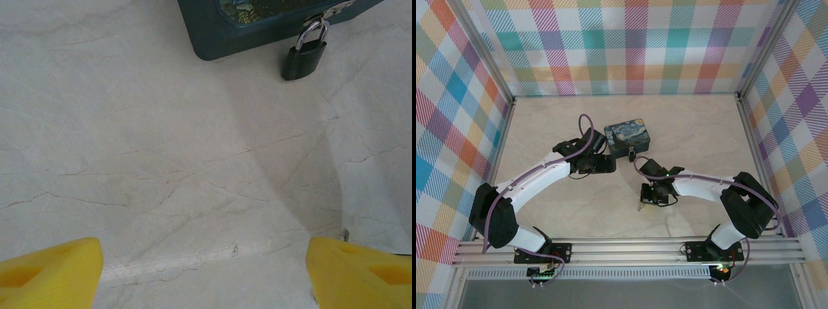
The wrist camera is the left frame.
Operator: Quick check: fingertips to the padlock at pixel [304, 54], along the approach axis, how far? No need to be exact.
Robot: around 15 centimeters
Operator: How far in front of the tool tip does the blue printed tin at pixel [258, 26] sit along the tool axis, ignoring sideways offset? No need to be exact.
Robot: around 9 centimeters
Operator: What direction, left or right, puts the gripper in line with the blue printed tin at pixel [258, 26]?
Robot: right
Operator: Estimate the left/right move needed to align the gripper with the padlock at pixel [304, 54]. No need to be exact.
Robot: right 8 centimeters
